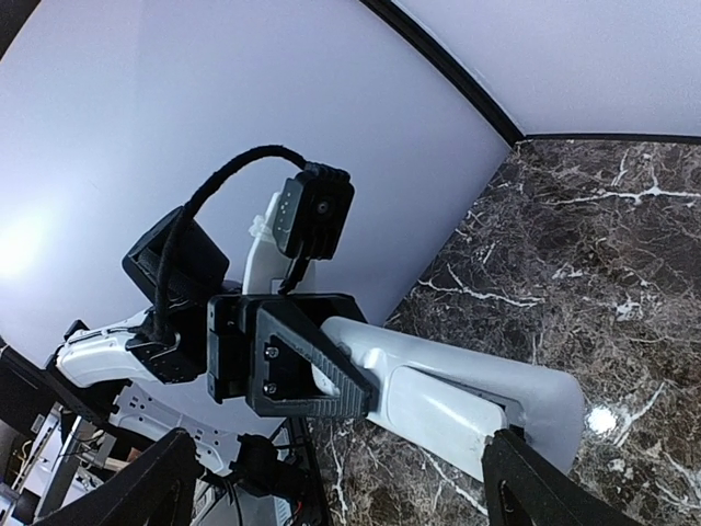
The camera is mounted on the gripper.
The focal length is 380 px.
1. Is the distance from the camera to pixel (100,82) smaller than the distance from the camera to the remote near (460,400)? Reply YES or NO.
NO
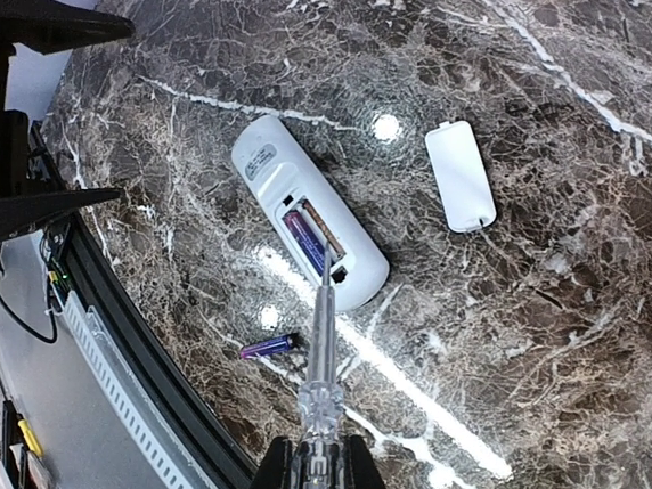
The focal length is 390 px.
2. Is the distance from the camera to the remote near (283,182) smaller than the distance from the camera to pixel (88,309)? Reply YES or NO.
YES
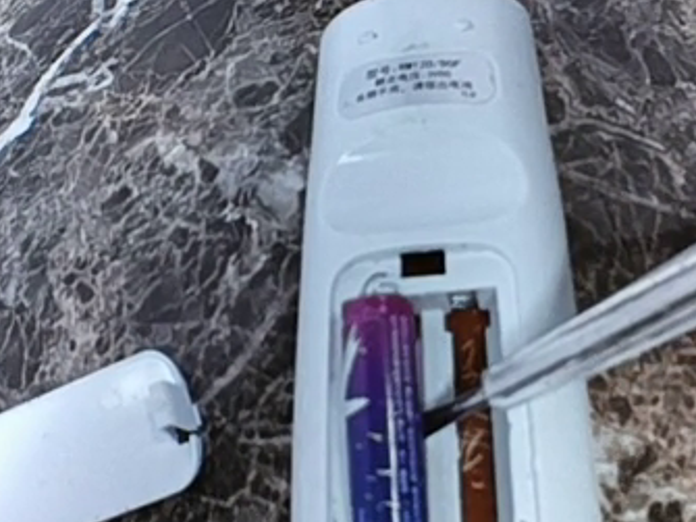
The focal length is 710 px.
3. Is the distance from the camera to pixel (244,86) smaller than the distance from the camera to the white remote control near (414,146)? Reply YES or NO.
NO
